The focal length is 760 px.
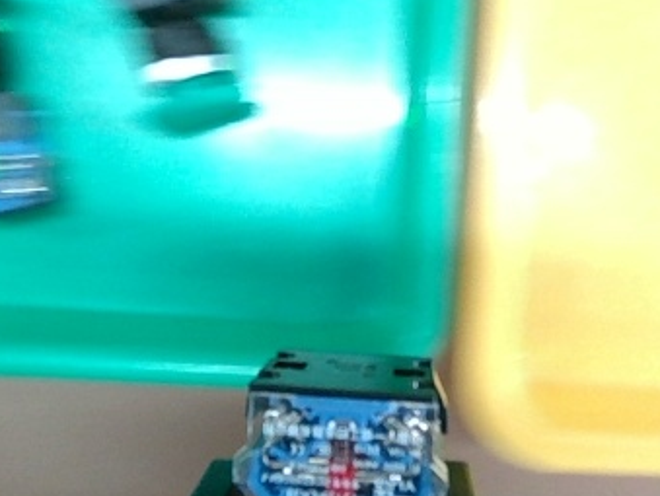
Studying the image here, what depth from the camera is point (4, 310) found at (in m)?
0.285

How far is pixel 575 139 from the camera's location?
28.0cm

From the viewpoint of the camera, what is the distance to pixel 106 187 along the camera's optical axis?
285mm

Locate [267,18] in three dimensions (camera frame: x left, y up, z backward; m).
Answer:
(0.023, 0.085, -0.279)

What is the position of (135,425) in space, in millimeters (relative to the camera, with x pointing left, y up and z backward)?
(73, -67, -293)

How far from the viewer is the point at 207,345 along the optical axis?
0.274 metres

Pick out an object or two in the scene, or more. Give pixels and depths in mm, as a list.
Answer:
- black-and-blue push-button switch [343, 473]: 131 mm

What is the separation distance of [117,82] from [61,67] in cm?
2.1

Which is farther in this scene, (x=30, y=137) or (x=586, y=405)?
(x=586, y=405)

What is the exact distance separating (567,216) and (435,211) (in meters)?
0.058

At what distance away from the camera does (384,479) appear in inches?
5.14

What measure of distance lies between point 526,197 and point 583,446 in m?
0.094

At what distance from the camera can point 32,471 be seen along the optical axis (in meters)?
0.295

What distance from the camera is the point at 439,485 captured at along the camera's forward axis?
132 millimetres

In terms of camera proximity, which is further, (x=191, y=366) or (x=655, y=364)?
(x=655, y=364)

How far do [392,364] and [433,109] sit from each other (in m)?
0.137

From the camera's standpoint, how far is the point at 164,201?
285mm

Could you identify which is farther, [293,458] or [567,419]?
[567,419]
